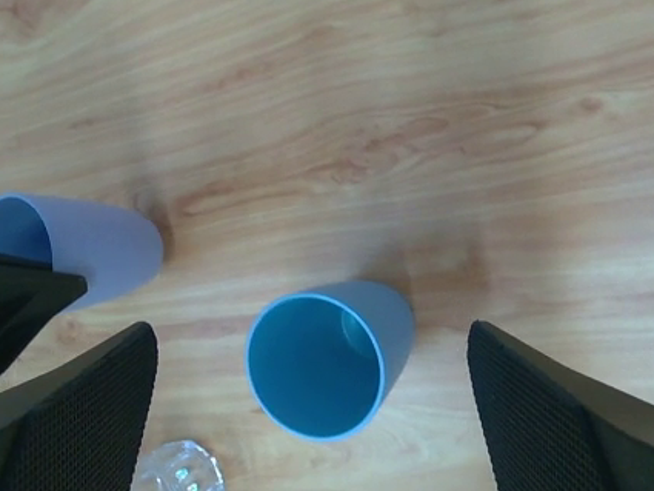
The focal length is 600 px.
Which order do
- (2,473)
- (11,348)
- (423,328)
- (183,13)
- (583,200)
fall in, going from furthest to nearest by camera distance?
(183,13) → (423,328) → (583,200) → (11,348) → (2,473)

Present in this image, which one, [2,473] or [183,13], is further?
[183,13]

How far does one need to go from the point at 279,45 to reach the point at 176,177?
125mm

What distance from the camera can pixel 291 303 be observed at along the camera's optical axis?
32.3 centimetres

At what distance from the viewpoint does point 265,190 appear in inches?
16.51

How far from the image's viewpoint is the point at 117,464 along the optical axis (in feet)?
0.388

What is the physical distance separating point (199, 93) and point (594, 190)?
27.2 cm

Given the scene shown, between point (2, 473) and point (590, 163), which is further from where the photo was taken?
point (590, 163)

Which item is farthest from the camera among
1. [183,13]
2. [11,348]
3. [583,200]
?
[183,13]

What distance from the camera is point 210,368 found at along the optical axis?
45.5 cm

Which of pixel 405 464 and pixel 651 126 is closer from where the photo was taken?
pixel 651 126

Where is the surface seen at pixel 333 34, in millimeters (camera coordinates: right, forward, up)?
(4, 387, 136)

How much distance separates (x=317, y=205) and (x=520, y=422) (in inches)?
11.90

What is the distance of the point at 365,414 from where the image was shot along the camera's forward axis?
0.980 ft

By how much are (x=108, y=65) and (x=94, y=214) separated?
147mm

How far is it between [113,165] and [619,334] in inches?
14.89

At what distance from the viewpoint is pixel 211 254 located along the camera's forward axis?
443 millimetres

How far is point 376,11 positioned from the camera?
37.5 cm

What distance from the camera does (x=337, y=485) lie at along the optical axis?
0.423 m

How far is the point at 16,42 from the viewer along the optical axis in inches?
19.53

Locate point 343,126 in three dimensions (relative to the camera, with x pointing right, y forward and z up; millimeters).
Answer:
(11, 391, 77)

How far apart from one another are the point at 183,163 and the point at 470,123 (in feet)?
0.689

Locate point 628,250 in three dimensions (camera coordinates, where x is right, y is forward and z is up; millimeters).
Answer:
(168, 334, -3)
